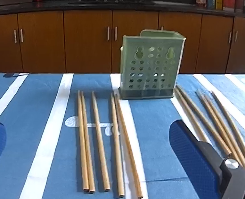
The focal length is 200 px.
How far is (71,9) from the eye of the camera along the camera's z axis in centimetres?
133.4

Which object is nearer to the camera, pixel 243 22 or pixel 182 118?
pixel 182 118

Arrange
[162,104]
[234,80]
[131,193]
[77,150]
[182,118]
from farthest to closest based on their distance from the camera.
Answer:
[234,80]
[162,104]
[182,118]
[77,150]
[131,193]

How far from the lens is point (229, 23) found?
5.128 ft

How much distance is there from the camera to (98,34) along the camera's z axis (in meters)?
1.47

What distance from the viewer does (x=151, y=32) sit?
1.399 feet

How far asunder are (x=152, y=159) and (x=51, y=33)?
1.40m

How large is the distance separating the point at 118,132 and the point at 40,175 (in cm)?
14.8

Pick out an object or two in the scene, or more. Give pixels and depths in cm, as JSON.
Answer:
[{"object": "green perforated holder", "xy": [150, 65], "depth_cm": 40.8}]

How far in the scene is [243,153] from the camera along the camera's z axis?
0.972 ft

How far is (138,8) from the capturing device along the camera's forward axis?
1.41 metres

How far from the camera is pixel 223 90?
507 millimetres

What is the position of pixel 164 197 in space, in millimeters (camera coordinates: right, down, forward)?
(59, 128, 232)

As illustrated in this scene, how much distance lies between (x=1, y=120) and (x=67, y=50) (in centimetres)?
126.1

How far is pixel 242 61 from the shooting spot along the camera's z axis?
1785 mm

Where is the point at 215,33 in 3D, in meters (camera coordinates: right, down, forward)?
(0.872, -0.556, 1.596)

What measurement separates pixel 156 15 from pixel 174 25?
18.3 centimetres
